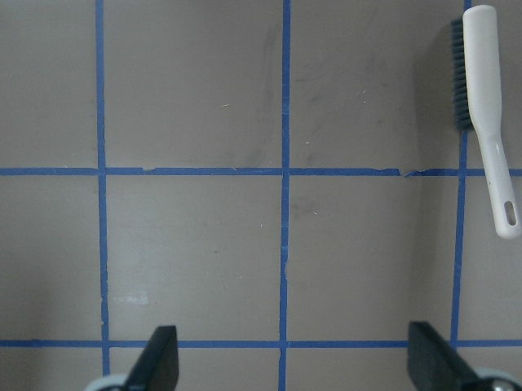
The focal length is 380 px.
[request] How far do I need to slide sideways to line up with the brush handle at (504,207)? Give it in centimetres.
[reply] Right by 26.3 cm.
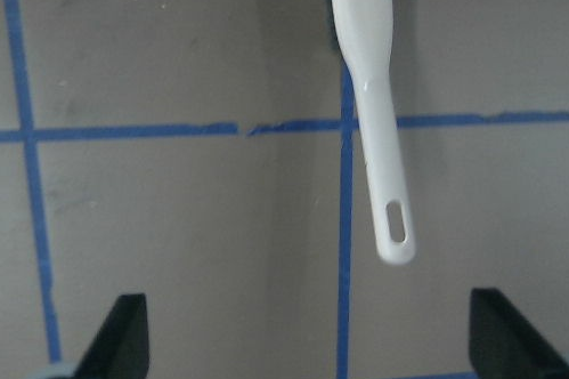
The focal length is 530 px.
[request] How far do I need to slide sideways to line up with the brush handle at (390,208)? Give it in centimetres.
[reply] Right by 6.9 cm.
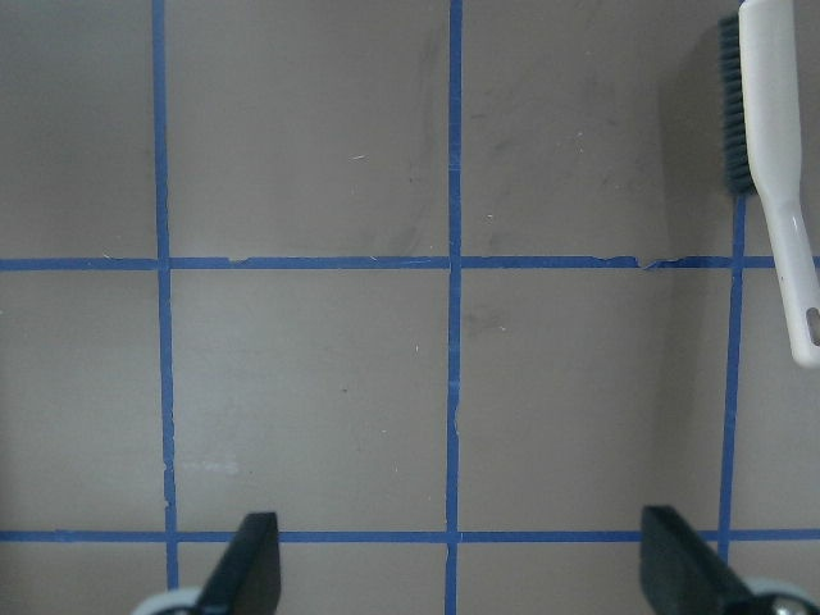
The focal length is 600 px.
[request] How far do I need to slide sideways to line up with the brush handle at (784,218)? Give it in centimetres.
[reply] Right by 25.9 cm.
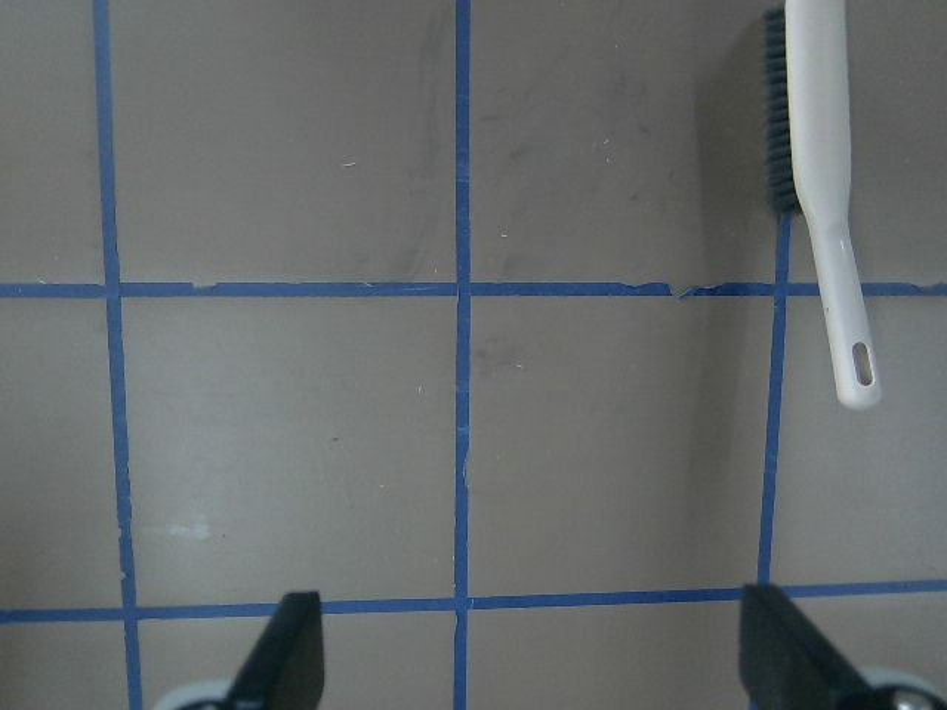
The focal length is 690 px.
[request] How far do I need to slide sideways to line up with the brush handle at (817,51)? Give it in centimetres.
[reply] Right by 20.3 cm.
